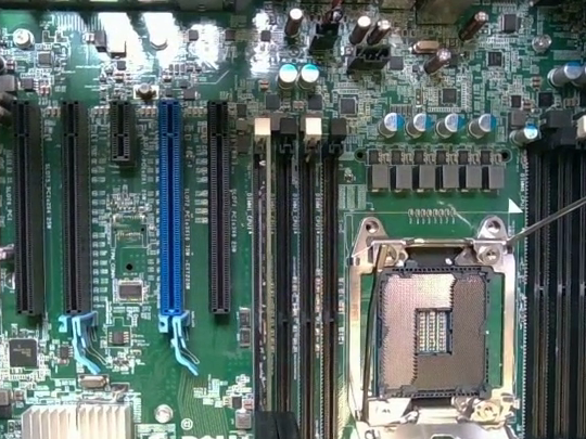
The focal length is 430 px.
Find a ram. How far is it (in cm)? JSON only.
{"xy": [265, 271], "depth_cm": 18.8}
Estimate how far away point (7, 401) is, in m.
0.186
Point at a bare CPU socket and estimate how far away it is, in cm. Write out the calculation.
Pixel: (435, 324)
Opposite edges: (431, 397), (433, 268)
Size in the image = √((433 - 431)² + (397 - 268)²) = 129 px
True size ≈ 5.8 cm
Depth = focal length × true size / size in the image = 430 × 5.8 / 129 = 19.3 cm
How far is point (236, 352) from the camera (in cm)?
19.0
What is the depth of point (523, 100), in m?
0.191
